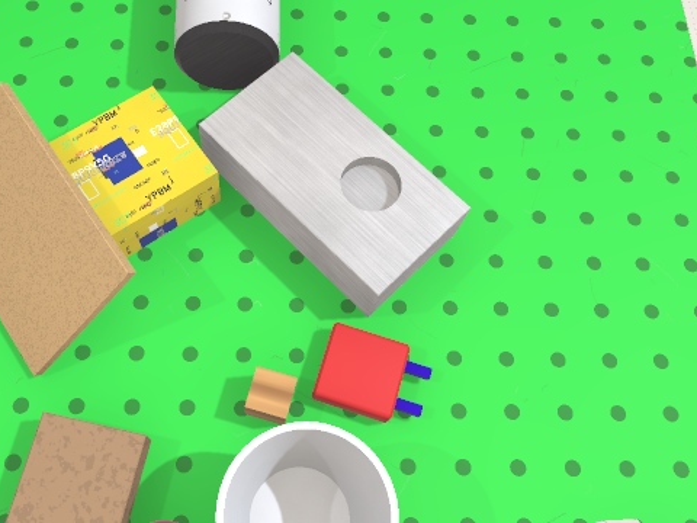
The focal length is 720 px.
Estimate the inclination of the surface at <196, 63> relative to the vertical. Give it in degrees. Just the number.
0
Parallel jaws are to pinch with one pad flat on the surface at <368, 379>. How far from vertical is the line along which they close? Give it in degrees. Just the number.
0
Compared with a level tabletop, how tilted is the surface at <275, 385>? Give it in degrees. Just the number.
0
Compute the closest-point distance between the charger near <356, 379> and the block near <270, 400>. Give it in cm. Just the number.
1.0
